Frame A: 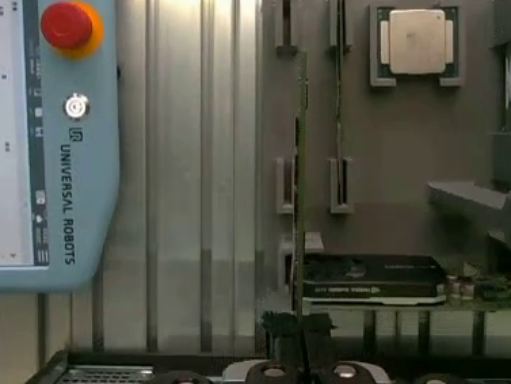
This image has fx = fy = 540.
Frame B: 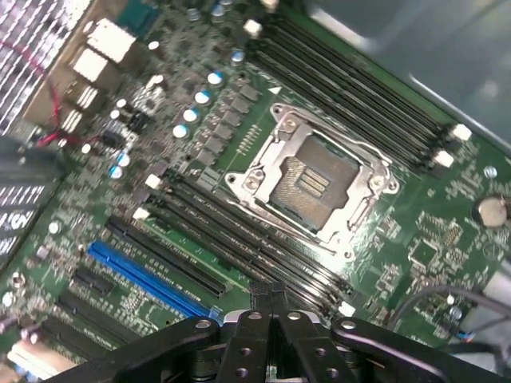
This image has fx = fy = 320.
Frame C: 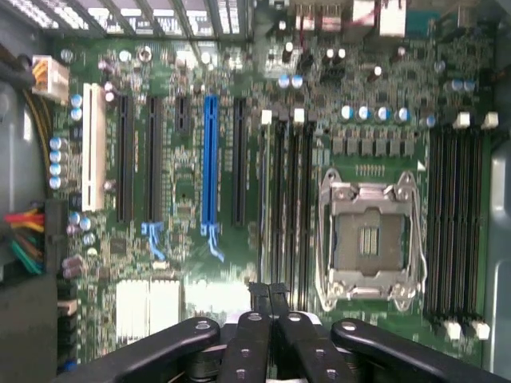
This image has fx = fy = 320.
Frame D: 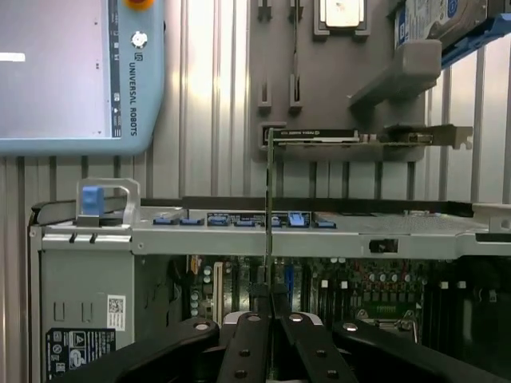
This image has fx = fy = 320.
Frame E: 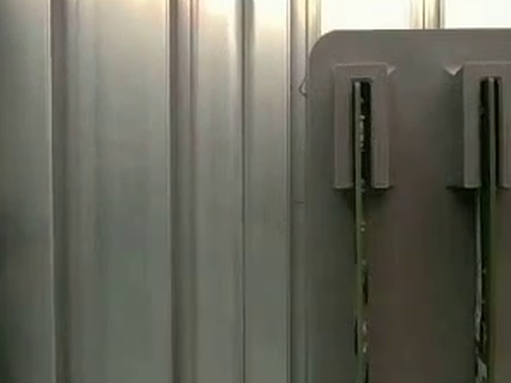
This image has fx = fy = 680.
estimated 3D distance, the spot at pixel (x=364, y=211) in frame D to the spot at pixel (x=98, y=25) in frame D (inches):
14.4
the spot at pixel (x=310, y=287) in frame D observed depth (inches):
14.3
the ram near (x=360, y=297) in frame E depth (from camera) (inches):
7.6
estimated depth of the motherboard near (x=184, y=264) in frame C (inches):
9.1
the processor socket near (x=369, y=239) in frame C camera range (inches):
9.0
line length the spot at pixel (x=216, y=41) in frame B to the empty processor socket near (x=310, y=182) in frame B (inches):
4.5
